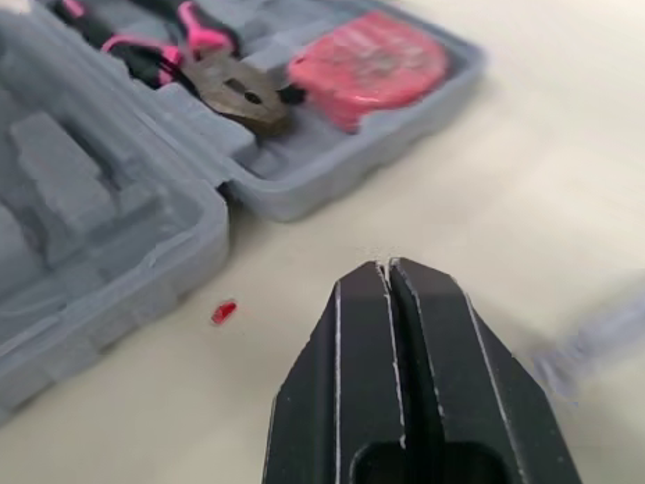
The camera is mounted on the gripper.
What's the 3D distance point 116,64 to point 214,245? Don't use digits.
Eleven centimetres
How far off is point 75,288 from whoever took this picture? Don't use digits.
Seventeen centimetres
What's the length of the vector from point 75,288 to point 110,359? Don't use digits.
Three centimetres
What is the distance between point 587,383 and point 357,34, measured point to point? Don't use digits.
Sixteen centimetres
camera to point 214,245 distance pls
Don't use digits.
Seventeen centimetres
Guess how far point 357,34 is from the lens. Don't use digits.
Twenty-three centimetres
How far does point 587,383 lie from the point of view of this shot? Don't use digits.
Fifteen centimetres
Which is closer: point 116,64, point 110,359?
Point 110,359
